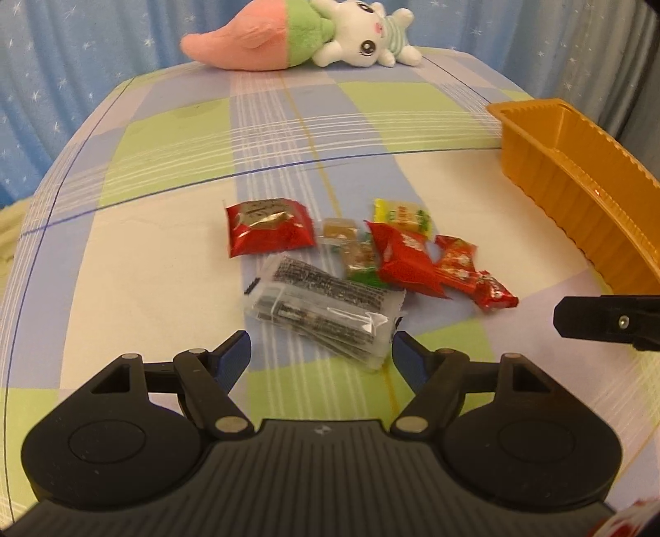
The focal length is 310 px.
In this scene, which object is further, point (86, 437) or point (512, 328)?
point (512, 328)

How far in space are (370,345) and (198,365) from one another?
0.301 feet

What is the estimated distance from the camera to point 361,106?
334 millimetres

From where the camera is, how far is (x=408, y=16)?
0.388 metres

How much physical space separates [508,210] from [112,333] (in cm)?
33.2

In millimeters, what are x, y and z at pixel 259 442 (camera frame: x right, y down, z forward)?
(-12, 36, 53)

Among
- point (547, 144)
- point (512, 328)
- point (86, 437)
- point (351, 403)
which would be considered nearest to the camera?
point (86, 437)

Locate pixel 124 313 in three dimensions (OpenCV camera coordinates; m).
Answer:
(-0.138, 0.036, 0.181)

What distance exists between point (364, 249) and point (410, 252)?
32 millimetres

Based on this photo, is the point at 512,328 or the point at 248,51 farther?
the point at 248,51

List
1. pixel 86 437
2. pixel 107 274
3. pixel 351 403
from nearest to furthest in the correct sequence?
pixel 86 437 < pixel 351 403 < pixel 107 274

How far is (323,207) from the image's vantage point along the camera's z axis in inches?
9.29

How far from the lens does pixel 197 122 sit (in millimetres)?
319

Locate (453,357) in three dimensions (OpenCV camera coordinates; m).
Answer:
(0.043, 0.031, 0.091)

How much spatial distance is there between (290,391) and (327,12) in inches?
19.03

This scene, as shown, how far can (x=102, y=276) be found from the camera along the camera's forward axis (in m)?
0.197

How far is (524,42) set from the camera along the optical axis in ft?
1.878

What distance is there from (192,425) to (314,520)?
0.036 metres

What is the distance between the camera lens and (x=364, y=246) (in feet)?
0.640

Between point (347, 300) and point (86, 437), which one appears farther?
point (347, 300)

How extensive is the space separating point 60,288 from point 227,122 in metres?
0.247

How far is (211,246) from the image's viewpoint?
214 millimetres

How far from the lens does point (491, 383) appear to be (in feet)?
0.257
